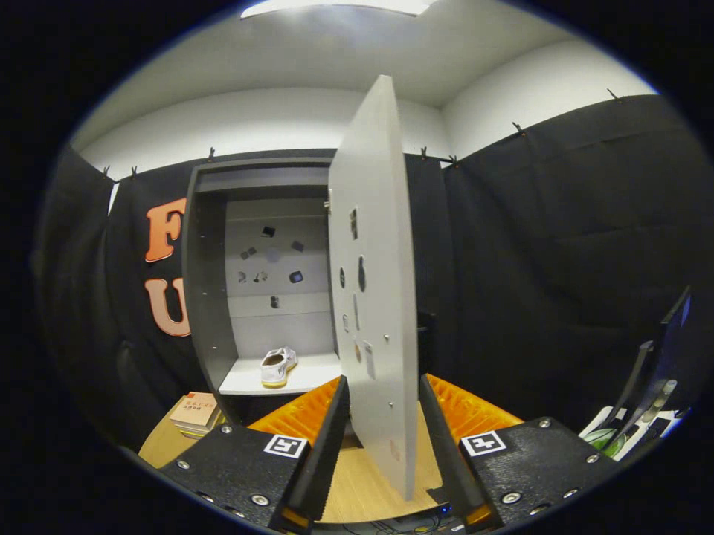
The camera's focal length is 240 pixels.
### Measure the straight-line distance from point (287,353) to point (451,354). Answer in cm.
Somewhere around 85.7 centimetres.

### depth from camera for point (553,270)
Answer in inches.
I'd estimate 26.0 inches.

